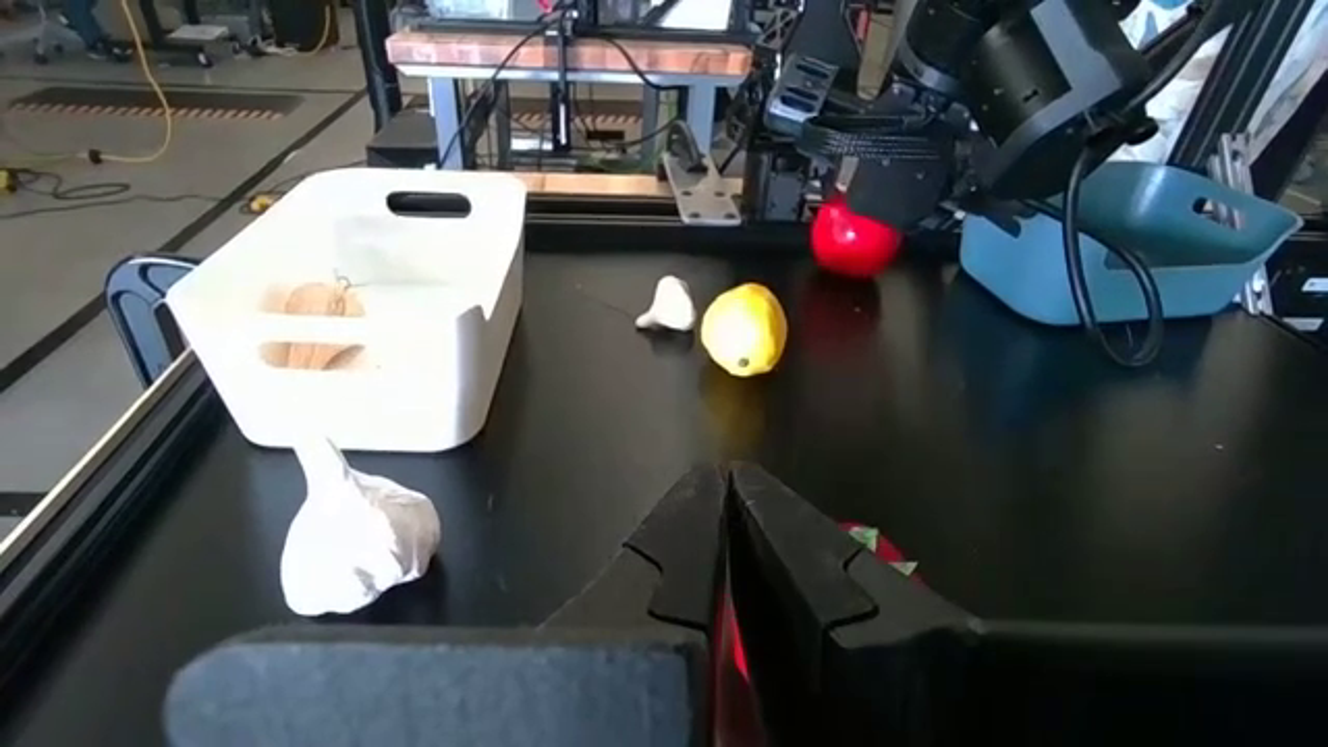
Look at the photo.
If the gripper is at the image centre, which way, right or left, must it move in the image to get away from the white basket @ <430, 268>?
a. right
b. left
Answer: a
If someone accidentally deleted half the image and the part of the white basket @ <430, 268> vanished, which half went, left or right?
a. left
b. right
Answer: a
